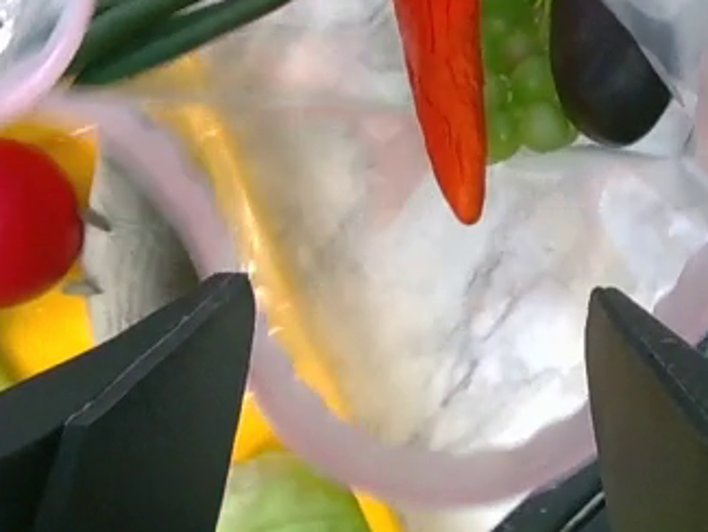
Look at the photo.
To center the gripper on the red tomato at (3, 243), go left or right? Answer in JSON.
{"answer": "left"}
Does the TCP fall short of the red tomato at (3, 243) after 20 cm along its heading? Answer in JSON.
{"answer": false}
